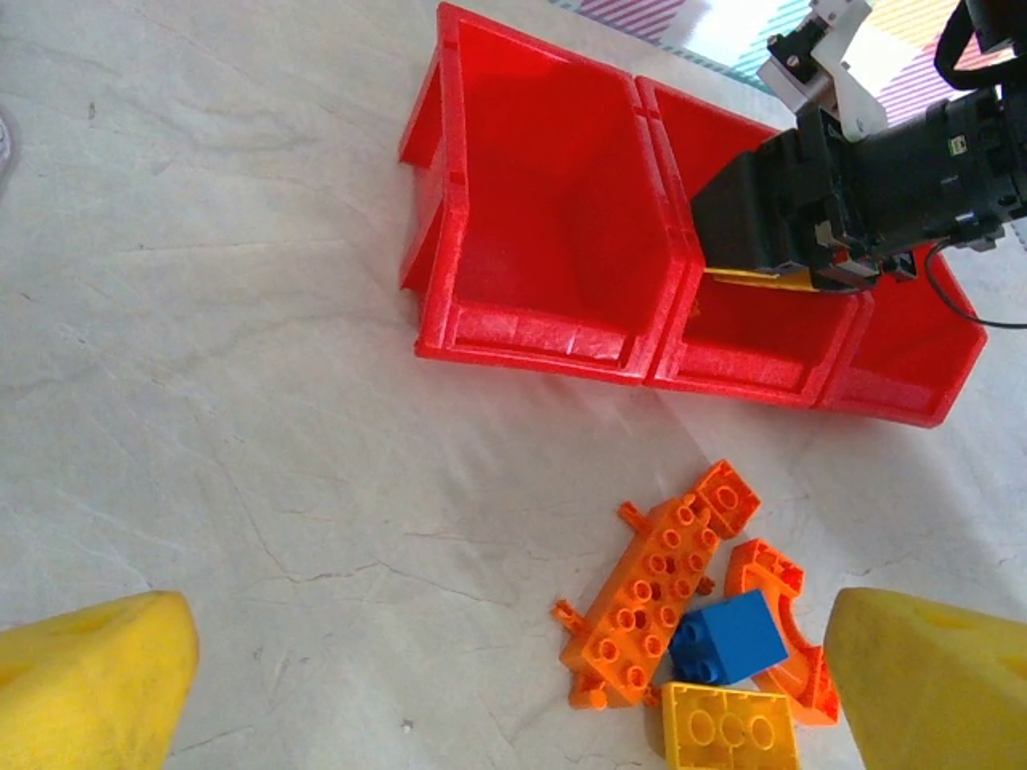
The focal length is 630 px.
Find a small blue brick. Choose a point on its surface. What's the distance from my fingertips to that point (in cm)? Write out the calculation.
Where the fingertips would meet: pixel (509, 625), depth ≈ 9.3 cm
Small blue brick: pixel (726, 642), depth ≈ 26.8 cm
Forward = object depth - fingertip depth = 26.8 - 9.3 = 17.5 cm
Right of the fingertips ≈ 9.4 cm
Down from the fingertips ≈ 7.4 cm
Straight-line distance = √(forward² + right² + down²) = √(17.5² + 9.4² + 7.4²) = 21.2 cm
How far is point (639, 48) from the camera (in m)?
0.556
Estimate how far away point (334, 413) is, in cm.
27.7
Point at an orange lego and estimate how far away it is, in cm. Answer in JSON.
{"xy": [618, 642], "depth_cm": 26.1}
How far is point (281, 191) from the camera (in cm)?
32.0
